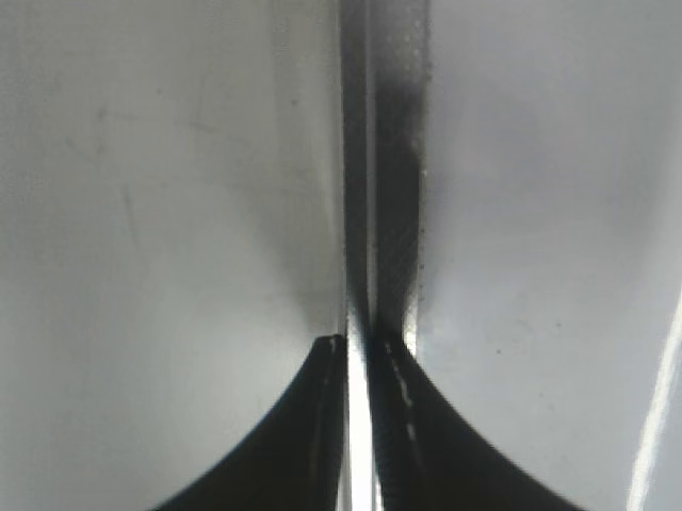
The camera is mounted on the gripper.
Tell me the distance from the viewpoint to the spot at pixel (329, 203).
A) 0.115 m
B) 0.032 m
C) 0.061 m
D) 0.017 m

A

Is the spot at pixel (236, 134) in excess of 0.049 m from the lens?
A) No
B) Yes

B

Am I right that the spot at pixel (248, 474) is closer to the camera than the spot at pixel (116, 339), or not?
A) Yes
B) No

A

I want to know how far the spot at pixel (248, 474) is from the spot at pixel (180, 91).
A) 0.074 m
B) 0.130 m

A

Answer this for the image: the spot at pixel (342, 177) closer to the camera than the spot at pixel (283, 447)?
A) Yes
B) No

B

So is the spot at pixel (180, 91) further from the camera than 0.05 m, would you say?
A) No
B) Yes

B

Distance from the spot at pixel (236, 134) to the spot at pixel (342, 177)?
A) 0.044 m
B) 0.024 m
C) 0.013 m

B

Could you tell me how far apart the spot at pixel (116, 339) and the spot at pixel (329, 203) really are?
A) 0.043 m
B) 0.092 m
C) 0.029 m
D) 0.063 m

D

